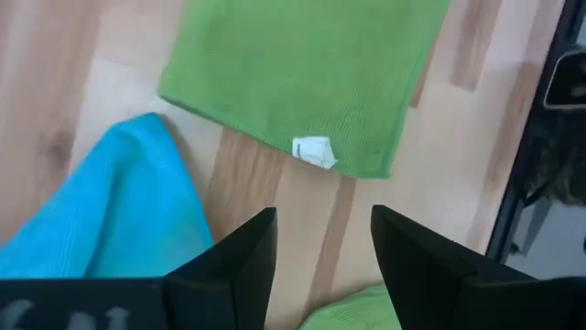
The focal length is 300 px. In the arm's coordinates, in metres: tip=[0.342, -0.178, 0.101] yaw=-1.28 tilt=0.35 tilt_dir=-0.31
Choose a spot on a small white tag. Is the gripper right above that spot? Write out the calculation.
Small white tag: at (312, 150)
Spot straight below the gripper: (282, 186)
Offset right in the image ≈ 0.015 m
Offset up in the image ≈ 0.026 m
Image right, in the arm's axes = (cos(yaw), sin(yaw)) = (cos(-1.28), sin(-1.28)) = (0.287, -0.958)
Image up, in the arm's axes = (-sin(yaw), cos(yaw)) = (0.958, 0.287)
Move = offset right * image right + offset up * image up = 0.015 * (0.287, -0.958) + 0.026 * (0.958, 0.287) = (0.029, -0.007) m
Target = tip + move = (0.342, -0.178) + (0.029, -0.007) = (0.371, -0.185) m
Length of the move = sqrt(0.029^2 + (-0.007)^2) = 0.030 m
Lined up (within 0.02 m)? 0.030 >= 0.02, so no
